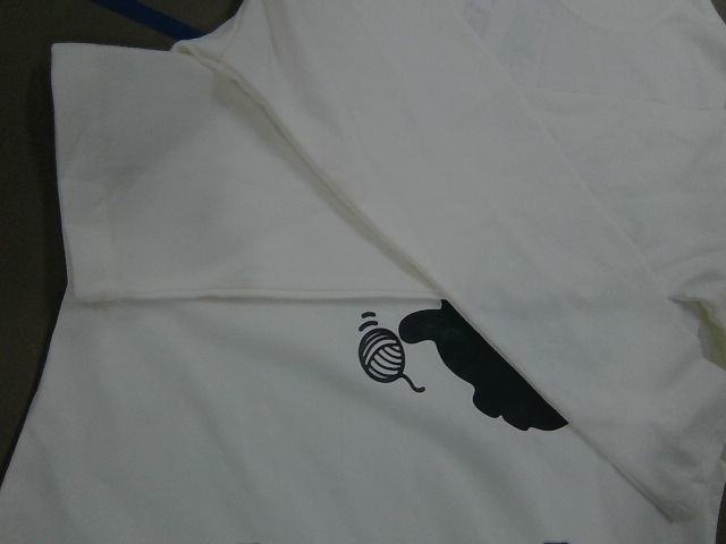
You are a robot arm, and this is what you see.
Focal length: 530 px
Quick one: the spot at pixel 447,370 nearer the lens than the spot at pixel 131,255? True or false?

false

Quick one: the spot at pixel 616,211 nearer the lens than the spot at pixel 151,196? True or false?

false

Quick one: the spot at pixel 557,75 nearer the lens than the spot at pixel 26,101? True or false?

false

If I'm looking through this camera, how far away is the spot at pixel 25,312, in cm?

22.7 centimeters

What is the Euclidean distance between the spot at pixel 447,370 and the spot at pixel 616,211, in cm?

14.2 centimeters

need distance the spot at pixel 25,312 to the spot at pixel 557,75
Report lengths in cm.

29.8 centimeters

